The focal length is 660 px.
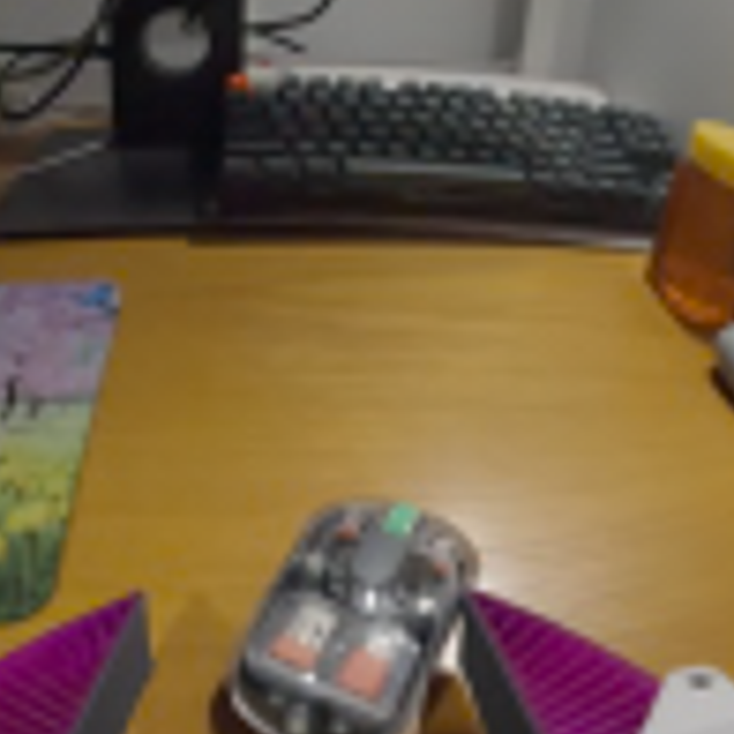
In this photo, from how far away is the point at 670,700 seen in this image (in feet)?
0.31

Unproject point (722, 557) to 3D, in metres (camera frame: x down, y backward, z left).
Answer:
(0.083, -0.247, -0.157)

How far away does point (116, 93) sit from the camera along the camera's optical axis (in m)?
0.45

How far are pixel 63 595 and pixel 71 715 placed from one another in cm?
12.6

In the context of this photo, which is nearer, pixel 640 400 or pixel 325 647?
pixel 325 647

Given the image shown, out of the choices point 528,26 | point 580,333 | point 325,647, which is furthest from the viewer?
point 528,26

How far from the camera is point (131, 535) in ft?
0.76

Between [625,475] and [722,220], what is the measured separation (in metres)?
0.18

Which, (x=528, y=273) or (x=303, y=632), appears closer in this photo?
(x=303, y=632)

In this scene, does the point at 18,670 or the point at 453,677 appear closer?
the point at 18,670

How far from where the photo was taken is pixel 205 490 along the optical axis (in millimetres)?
252

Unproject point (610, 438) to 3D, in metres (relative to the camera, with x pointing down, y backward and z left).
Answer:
(0.034, -0.298, -0.117)

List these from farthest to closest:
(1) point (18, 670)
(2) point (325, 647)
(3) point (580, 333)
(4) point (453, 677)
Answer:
1. (3) point (580, 333)
2. (4) point (453, 677)
3. (2) point (325, 647)
4. (1) point (18, 670)

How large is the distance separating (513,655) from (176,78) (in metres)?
0.46

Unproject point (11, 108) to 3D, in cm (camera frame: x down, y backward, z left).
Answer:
(-25.1, -53.0, 33.8)

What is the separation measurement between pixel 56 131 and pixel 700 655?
608 millimetres

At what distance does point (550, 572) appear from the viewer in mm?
238

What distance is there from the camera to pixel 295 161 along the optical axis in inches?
15.16

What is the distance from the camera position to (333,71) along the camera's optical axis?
1.757 feet

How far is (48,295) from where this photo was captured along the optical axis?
13.24 inches

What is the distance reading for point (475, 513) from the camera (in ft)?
0.84

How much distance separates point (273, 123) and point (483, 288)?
17.2 centimetres
